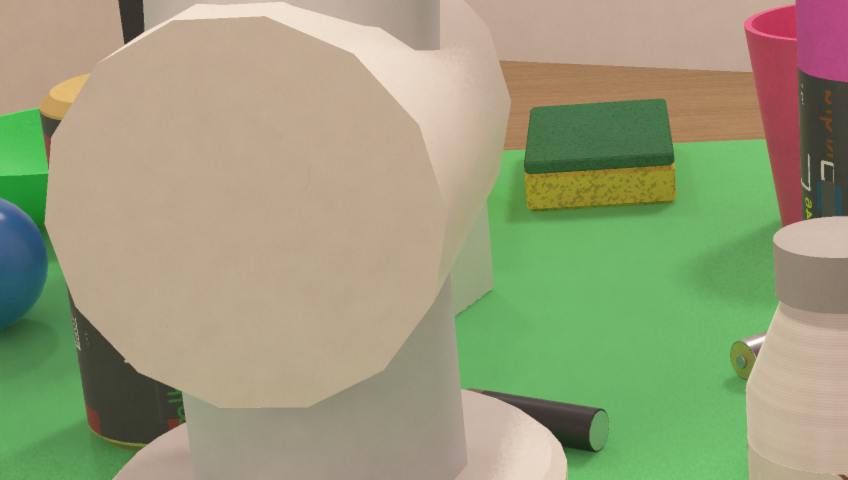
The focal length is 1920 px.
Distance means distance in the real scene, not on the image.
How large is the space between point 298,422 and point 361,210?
0.228ft

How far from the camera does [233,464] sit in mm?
510

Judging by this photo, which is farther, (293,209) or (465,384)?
(465,384)

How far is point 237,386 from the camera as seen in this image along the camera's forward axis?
1.572ft

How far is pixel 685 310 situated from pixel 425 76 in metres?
0.29

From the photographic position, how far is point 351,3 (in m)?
0.47

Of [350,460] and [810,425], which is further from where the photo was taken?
[350,460]

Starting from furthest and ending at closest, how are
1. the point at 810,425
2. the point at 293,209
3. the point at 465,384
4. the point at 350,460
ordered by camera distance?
the point at 465,384, the point at 350,460, the point at 293,209, the point at 810,425

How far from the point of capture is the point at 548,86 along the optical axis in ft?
14.63

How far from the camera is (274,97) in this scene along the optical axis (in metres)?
0.45

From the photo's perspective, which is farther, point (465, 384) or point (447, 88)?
point (465, 384)

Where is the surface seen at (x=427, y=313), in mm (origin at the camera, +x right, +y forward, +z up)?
(1, 505, -19)

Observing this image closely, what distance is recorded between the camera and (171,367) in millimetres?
481

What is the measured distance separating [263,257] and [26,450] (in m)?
0.23

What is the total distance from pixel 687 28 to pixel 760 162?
3.60 meters

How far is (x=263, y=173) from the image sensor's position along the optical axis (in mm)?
460

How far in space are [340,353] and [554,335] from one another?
26.3 cm

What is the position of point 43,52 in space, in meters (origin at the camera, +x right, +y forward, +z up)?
(-0.879, 4.441, 0.433)

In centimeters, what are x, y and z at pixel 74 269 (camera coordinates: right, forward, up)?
(-8.7, 47.7, -0.7)

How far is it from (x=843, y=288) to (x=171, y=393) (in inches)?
11.23

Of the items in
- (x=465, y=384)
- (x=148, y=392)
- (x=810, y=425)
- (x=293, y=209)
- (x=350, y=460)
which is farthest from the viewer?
(x=465, y=384)

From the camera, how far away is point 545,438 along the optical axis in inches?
21.55

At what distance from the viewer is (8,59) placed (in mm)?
4350
